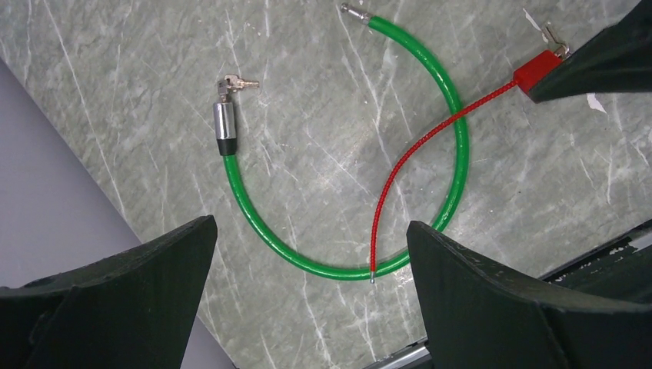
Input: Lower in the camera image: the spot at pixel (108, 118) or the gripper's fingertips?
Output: the gripper's fingertips
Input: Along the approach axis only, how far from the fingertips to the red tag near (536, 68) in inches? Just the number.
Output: 6.8
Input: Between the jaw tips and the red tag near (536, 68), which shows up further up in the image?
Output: the red tag near (536, 68)
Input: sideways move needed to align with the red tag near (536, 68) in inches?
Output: 7.2 to the right
